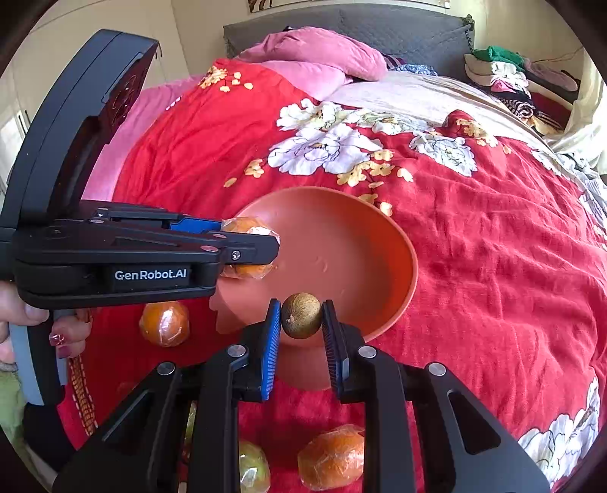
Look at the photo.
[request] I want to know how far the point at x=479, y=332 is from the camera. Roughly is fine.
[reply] 0.11 m
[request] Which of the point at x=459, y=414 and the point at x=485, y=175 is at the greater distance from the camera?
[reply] the point at x=485, y=175
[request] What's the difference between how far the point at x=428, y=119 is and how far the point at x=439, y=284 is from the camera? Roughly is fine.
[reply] 0.26 m
